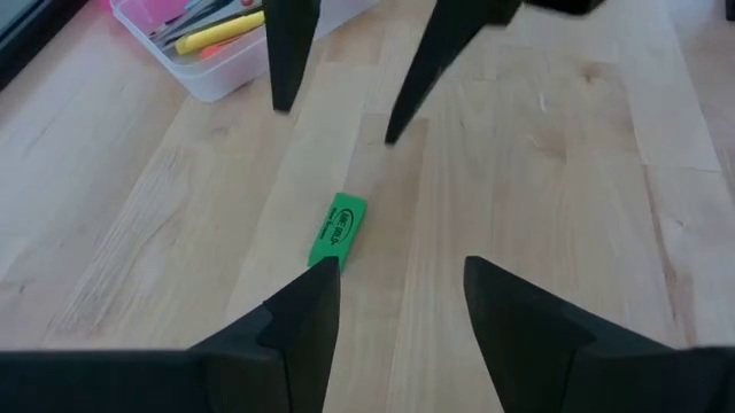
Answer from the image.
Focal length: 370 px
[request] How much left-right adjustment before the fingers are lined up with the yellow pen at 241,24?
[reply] 12.0 cm left, roughly.
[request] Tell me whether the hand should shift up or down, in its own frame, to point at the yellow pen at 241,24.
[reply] In the gripper's frame, the vertical direction toward the yellow pen at 241,24 is up.
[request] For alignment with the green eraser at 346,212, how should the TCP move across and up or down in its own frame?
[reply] It's 2.5 cm left and 2.2 cm down in the gripper's frame.
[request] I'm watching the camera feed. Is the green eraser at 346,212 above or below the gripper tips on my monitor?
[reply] In the photo, the green eraser at 346,212 is above the gripper tips.
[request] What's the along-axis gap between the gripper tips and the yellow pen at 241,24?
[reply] 25.1 cm forward.
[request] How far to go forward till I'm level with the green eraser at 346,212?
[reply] Approx. 11.3 cm.
